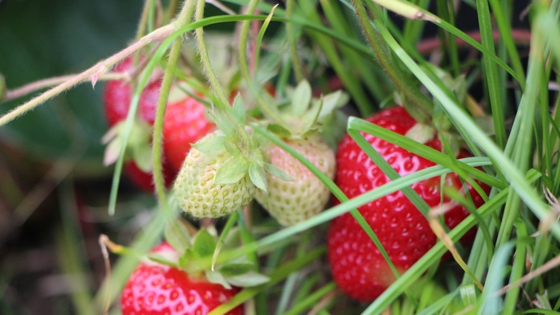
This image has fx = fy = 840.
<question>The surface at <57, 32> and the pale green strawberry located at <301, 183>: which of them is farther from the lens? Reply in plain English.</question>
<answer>Of the pair the surface at <57, 32> and the pale green strawberry located at <301, 183>, the one farther out is the surface at <57, 32>.</answer>
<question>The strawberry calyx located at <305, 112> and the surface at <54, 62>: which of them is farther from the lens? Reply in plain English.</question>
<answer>Of the pair the strawberry calyx located at <305, 112> and the surface at <54, 62>, the one farther out is the surface at <54, 62>.</answer>
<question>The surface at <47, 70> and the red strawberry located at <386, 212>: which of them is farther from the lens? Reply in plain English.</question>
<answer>Of the pair the surface at <47, 70> and the red strawberry located at <386, 212>, the one farther out is the surface at <47, 70>.</answer>
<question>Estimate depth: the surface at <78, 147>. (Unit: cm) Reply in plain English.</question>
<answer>The camera sees the surface at <78, 147> at a depth of 25.6 cm.</answer>
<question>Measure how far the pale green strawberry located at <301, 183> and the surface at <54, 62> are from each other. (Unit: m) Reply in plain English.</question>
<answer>The pale green strawberry located at <301, 183> and the surface at <54, 62> sit about 0.115 m from each other.</answer>
